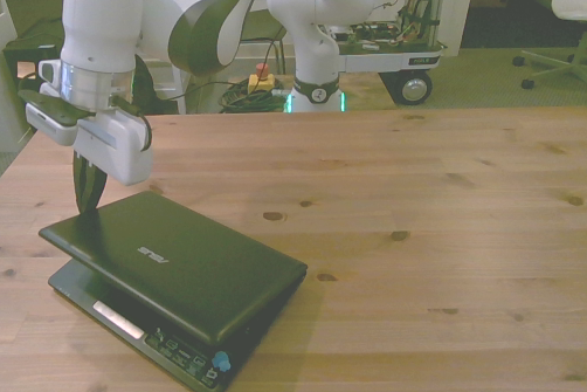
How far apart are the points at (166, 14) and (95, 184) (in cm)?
24.3
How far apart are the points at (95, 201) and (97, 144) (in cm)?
11.1
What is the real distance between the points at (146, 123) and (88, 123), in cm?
9.7
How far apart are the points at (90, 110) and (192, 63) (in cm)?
13.5
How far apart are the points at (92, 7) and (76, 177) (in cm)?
24.2
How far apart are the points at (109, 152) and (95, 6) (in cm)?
16.8
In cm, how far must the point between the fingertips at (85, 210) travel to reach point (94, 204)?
1.8
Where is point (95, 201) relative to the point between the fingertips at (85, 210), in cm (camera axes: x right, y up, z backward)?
1.6, 1.3, 0.9
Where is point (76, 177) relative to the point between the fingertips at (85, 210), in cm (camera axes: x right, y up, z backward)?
-0.5, 4.7, 2.2
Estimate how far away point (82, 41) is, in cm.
50.9
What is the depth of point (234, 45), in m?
0.57
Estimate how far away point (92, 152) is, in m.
0.57
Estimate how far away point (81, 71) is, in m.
0.52
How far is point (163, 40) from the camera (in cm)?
55.5
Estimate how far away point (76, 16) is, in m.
0.50
